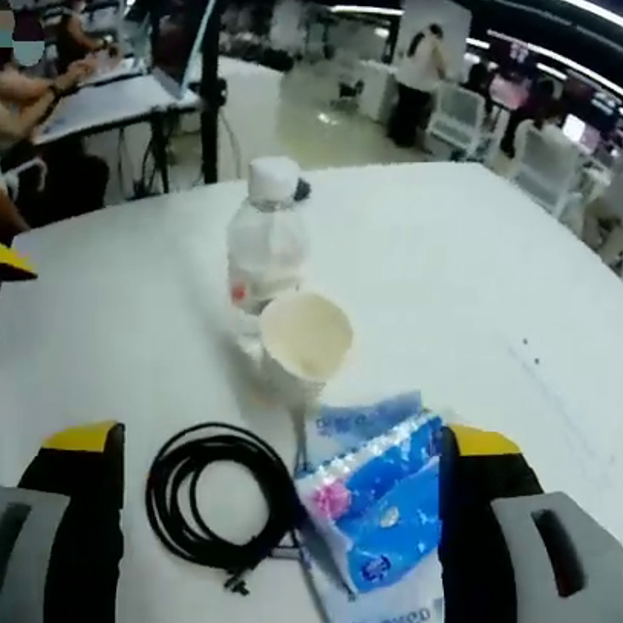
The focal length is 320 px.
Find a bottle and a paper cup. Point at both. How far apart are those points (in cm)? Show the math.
Bottle: pixel (267, 233), depth ~ 21.1 cm
Paper cup: pixel (305, 329), depth ~ 23.1 cm
Difference in the image plane ~ 7.2 cm
Depth difference = 23.1 - 21.1 = 2.0 cm
Distance = sqrt(difference in the image plane**2 + depth difference**2) = sqrt(7.2**2 + 2.0**2) = 7.5 cm
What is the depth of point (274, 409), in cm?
26.0
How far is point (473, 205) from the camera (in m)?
0.588
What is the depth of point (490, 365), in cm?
30.1
